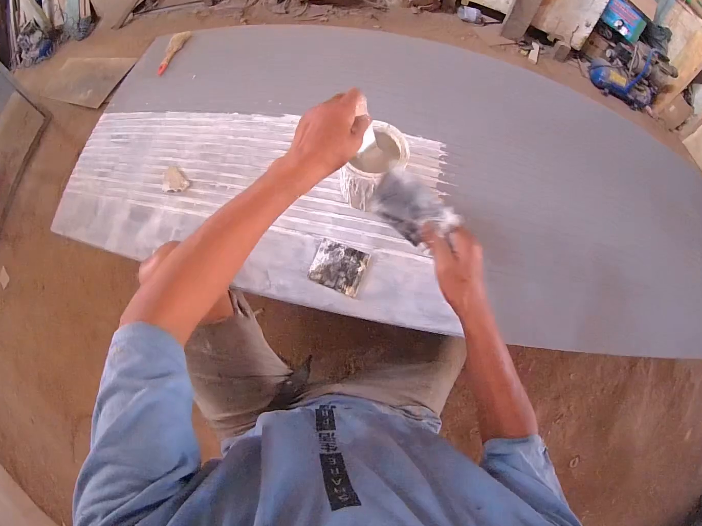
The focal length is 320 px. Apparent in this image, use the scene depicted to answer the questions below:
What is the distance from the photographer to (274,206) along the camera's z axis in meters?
0.324

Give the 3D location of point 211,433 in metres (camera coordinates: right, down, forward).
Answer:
(-0.241, 0.304, 0.455)

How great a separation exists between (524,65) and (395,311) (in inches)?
52.73

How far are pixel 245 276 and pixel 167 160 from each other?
1.100 ft

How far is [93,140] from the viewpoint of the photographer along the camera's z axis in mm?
604

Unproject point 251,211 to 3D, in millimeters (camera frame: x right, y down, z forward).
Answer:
(-103, -53, 310)

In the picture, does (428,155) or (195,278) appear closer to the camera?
(195,278)

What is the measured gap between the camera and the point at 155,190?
56.3 cm

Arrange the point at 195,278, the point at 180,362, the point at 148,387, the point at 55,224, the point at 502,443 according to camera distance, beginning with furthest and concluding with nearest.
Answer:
the point at 55,224 → the point at 502,443 → the point at 195,278 → the point at 180,362 → the point at 148,387

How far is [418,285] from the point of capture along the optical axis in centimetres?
53.8

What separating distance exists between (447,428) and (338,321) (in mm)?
448

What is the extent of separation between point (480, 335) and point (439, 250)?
0.376 ft

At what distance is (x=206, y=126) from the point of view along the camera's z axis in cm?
60.4

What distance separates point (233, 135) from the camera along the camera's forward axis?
0.592 metres

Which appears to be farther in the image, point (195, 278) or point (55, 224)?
point (55, 224)

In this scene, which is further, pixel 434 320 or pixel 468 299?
pixel 434 320

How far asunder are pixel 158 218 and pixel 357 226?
409 millimetres

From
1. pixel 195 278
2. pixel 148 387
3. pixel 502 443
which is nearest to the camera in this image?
pixel 148 387

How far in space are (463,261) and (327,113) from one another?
0.761ft

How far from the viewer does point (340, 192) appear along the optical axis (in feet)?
1.855

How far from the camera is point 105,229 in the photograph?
0.559m

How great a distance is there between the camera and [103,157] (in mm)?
591

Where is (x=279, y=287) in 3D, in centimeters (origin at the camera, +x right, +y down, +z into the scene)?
(-12.2, 4.3, 52.8)
